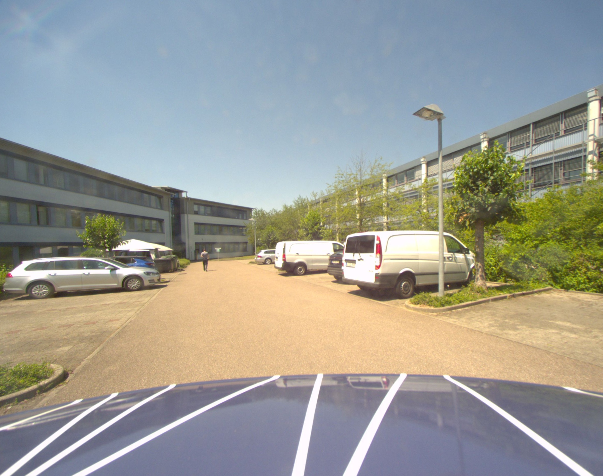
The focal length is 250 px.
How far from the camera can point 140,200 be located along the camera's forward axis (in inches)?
1254

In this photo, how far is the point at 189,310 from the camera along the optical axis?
7113 mm

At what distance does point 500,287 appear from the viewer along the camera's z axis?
773 centimetres

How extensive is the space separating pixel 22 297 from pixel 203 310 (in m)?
7.25

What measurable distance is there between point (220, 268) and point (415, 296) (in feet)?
62.7

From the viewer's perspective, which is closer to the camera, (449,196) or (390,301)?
(449,196)

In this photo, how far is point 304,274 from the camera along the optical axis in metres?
14.1

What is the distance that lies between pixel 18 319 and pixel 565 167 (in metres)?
26.4

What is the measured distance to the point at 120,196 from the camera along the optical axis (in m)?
29.1

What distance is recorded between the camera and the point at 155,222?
34141 mm

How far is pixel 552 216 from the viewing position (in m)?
8.60

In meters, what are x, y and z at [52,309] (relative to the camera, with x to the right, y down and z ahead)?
(-7.76, 2.27, 8.27)

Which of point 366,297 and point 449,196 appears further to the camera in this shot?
point 366,297

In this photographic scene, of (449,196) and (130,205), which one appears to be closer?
(449,196)

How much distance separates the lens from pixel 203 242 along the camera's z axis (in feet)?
138

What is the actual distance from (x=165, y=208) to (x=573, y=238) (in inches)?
1680

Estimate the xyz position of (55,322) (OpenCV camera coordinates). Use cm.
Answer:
(-615, 216, 661)

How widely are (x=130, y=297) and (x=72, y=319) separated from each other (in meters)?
3.11

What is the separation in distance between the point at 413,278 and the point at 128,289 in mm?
10722

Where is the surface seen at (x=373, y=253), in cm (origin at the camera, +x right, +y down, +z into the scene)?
(189, 42, 619)

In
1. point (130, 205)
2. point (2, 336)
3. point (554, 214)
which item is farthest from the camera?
point (130, 205)

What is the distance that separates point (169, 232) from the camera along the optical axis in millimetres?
36551

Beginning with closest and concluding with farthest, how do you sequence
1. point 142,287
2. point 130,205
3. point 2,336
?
point 2,336, point 142,287, point 130,205
